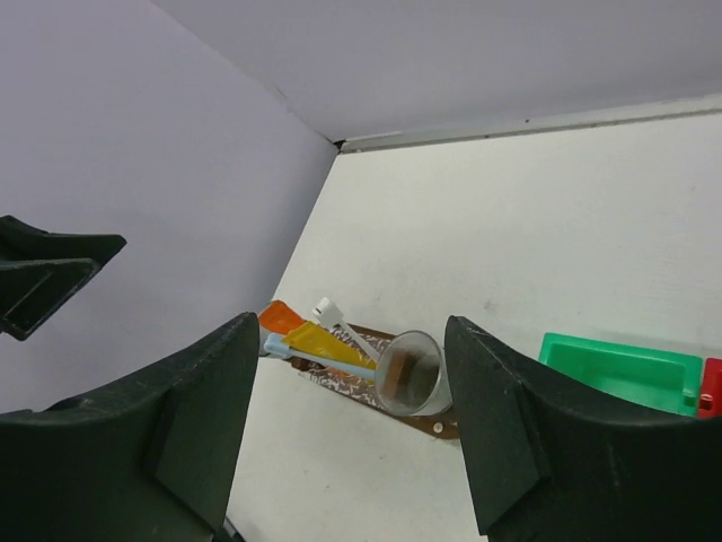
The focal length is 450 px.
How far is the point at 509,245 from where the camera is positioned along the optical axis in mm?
570

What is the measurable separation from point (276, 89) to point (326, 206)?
252 millimetres

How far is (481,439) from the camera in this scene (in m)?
0.108

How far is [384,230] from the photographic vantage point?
0.754m

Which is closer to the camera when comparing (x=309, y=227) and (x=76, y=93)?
(x=76, y=93)

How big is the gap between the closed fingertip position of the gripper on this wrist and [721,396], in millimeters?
307

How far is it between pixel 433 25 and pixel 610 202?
30.7cm

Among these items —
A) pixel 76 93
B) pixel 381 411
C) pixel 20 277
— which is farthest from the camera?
pixel 76 93

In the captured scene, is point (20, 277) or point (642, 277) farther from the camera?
point (642, 277)

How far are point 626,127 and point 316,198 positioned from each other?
64.6cm

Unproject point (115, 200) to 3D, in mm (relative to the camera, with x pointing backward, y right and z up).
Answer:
(-758, -418, 118)

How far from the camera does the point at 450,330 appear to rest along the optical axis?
0.142 metres

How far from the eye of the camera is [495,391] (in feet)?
0.317

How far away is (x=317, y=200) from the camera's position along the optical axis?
0.946 m

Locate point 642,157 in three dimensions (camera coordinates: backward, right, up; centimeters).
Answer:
(-49.7, 32.1, 12.6)

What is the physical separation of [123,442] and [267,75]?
89.1 centimetres

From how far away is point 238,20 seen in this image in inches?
28.11

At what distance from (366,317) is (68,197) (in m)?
0.520

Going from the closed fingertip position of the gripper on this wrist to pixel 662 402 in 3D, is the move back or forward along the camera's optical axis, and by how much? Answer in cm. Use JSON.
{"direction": "forward", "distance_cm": 23.8}

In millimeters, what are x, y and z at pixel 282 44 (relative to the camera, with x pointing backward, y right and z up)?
(-732, -126, 372)

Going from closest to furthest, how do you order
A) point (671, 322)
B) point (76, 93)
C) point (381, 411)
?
point (671, 322), point (381, 411), point (76, 93)

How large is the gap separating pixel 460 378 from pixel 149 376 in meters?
0.083

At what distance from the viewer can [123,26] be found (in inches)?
28.81

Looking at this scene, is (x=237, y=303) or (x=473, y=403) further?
(x=237, y=303)

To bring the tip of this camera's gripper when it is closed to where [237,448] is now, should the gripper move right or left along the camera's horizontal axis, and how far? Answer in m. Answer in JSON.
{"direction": "left", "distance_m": 0.032}

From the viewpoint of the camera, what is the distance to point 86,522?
60 millimetres

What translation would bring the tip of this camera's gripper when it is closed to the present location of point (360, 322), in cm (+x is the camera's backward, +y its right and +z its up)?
(-55.0, 0.6, -6.4)
